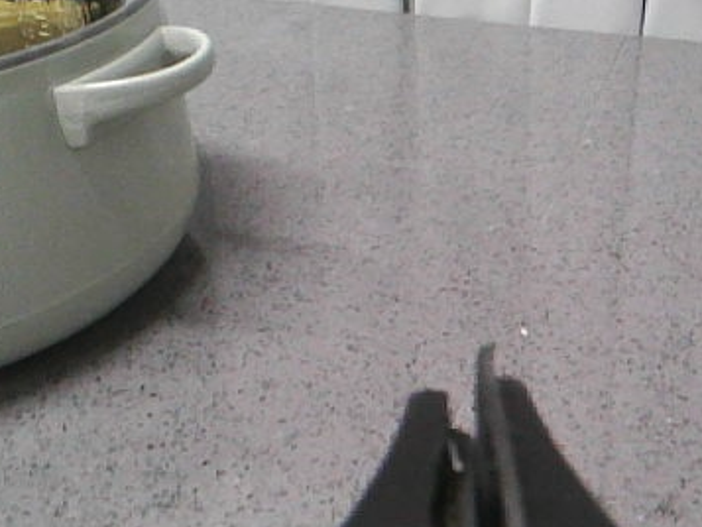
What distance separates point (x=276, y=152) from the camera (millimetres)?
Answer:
588 millimetres
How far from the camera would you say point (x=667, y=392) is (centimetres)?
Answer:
38.5 centimetres
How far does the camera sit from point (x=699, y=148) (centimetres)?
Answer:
56.4 centimetres
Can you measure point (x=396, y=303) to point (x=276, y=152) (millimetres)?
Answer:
178 millimetres
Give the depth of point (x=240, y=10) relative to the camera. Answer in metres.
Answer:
0.819 metres
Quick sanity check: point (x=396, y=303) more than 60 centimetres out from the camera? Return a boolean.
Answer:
false
